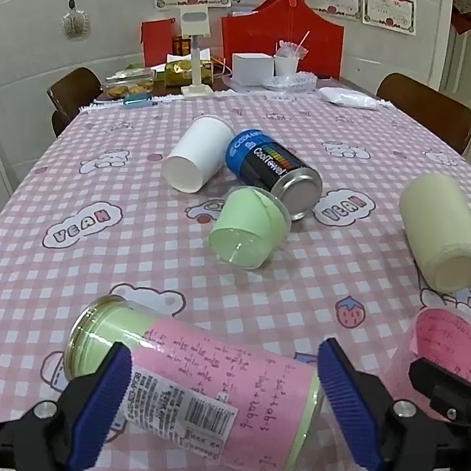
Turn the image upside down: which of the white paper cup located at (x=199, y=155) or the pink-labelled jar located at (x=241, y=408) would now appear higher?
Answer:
The pink-labelled jar
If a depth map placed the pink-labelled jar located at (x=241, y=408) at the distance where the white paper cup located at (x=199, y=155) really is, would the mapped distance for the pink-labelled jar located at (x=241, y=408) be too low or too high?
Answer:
Too high
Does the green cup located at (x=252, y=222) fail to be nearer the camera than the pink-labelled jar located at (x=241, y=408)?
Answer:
Yes
